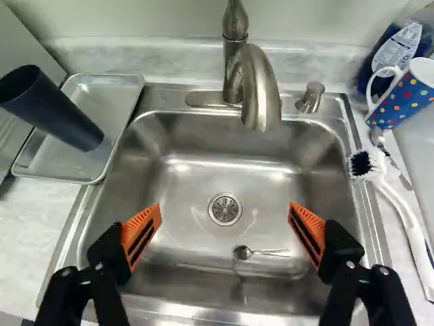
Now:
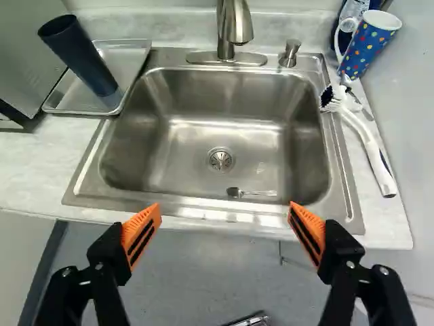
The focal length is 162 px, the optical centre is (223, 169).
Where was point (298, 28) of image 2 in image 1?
[319, 66]
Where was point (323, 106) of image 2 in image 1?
[355, 174]
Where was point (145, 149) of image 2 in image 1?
[138, 204]
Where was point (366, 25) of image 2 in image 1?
[414, 81]
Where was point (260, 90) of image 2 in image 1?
[272, 135]
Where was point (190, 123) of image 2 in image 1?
[189, 163]
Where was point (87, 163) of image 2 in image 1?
[65, 247]
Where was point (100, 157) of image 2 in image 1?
[80, 238]
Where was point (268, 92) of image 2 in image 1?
[281, 137]
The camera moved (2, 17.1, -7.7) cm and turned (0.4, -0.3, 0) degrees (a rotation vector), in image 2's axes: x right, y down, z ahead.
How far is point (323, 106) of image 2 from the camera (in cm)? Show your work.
In image 1: (355, 174)
Lens distortion: small
Corrected for the turn = (355, 174) rotated by (-0.4, 0.3, 0) degrees = (356, 175)
Shift in y = 175 - 106 = 69 px
Pixels from centre = 175 - 169 = 6 px
Depth = (focal length · move down - pixels from centre · move ahead) / shift = (162 · 17.1 - 6 · (-7.7)) / 69 = (2770.2 - (-46.2)) / 69 = 2816.4 / 69 = 40.8 cm
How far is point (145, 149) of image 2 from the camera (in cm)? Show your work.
In image 1: (138, 204)
Lens distortion: small
Corrected for the turn = (138, 204) rotated by (-0.4, 0.3, 0) degrees = (139, 205)
Shift in y = 205 - 149 = 56 px
Pixels from centre = 205 - 169 = 36 px
Depth = (focal length · move down - pixels from centre · move ahead) / shift = (162 · 17.1 - 36 · (-7.7)) / 56 = (2770.2 - (-277.2)) / 56 = 3047.4 / 56 = 54.4 cm
